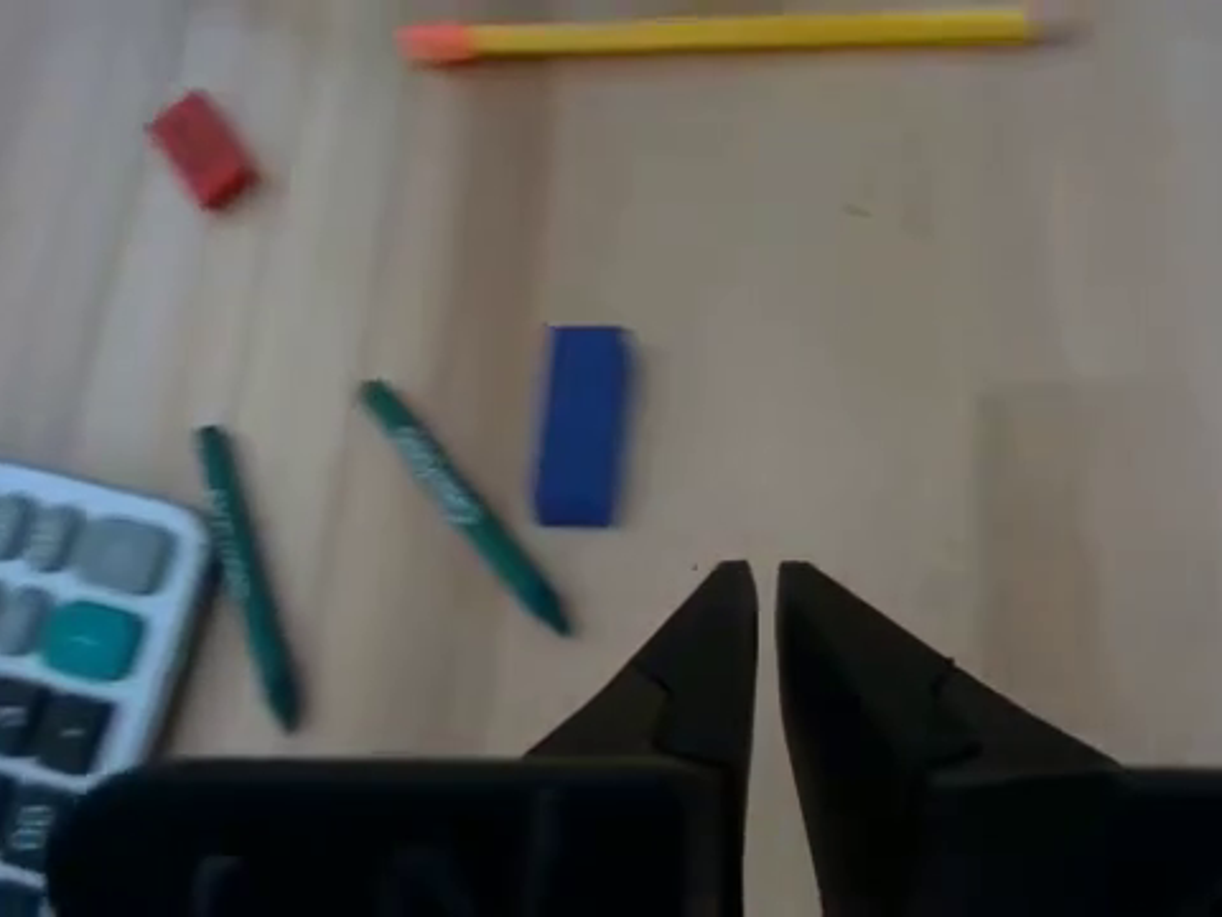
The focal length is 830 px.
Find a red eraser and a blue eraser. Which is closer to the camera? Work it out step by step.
Red eraser: pixel (204, 149), depth ≈ 25.4 cm
Blue eraser: pixel (584, 424), depth ≈ 19.9 cm
Depths: 19.9 < 25.4
Closer to the camera: blue eraser
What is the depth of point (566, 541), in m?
0.198
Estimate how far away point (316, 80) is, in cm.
25.9
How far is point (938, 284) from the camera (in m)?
0.195
